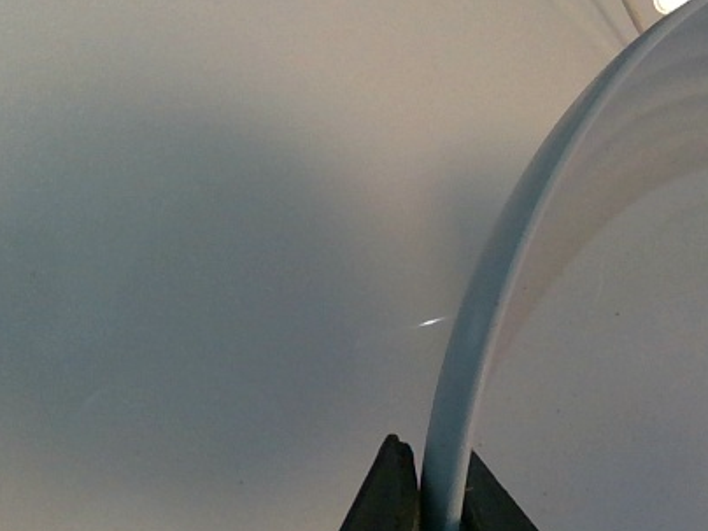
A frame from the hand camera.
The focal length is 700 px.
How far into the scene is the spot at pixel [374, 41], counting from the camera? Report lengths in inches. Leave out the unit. 17.0
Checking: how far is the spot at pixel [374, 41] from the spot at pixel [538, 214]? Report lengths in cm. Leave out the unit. 36.5
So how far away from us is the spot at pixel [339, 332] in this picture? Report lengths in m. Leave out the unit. 0.363
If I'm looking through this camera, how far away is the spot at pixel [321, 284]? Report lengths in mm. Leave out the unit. 366
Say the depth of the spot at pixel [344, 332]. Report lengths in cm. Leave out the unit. 36.4
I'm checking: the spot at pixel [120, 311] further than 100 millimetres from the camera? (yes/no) yes
